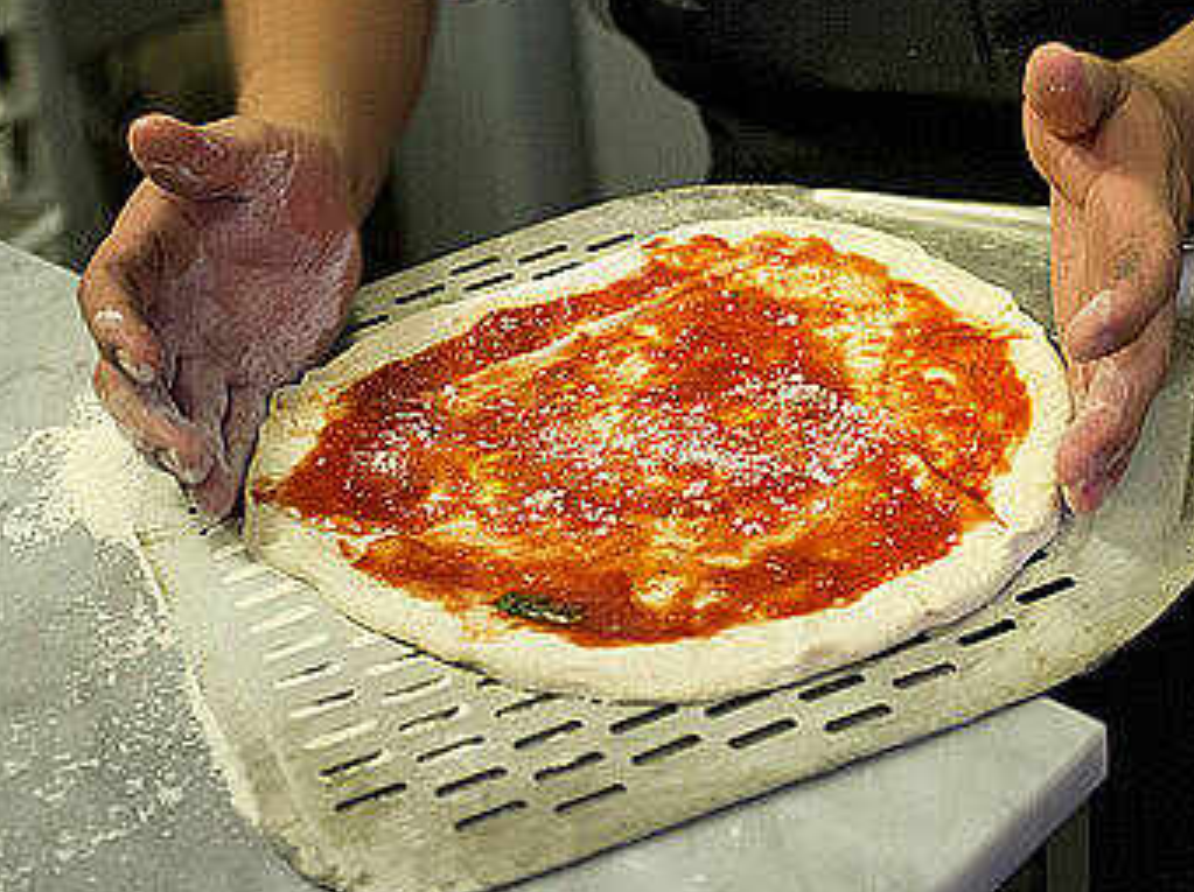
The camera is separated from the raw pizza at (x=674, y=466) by 1084 mm.
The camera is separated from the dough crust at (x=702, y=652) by 961 mm.
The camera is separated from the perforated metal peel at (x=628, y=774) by 901 mm.
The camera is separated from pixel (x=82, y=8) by 2161 mm.
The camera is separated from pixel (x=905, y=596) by 982 mm.
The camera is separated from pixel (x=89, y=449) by 1093 mm.
